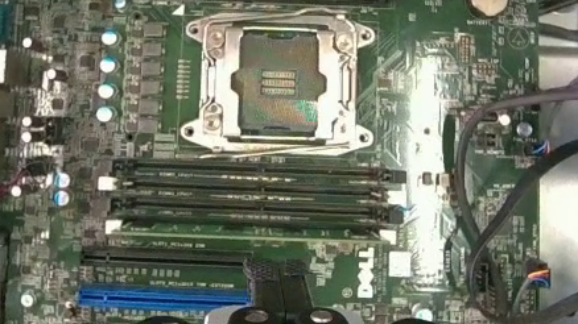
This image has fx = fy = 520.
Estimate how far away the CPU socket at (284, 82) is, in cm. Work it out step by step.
Actual size ≈ 8.4 cm
Opposite edges: (201, 81), (356, 83)
Size in pixels = √((356 - 201)² + (83 - 81)²) = 155 px
Depth = focal length × actual size / size in pixels = 520 × 8.4 / 155 = 28.2 cm
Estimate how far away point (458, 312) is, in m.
0.275
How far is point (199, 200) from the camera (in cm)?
27.9
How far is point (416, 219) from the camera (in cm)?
27.8
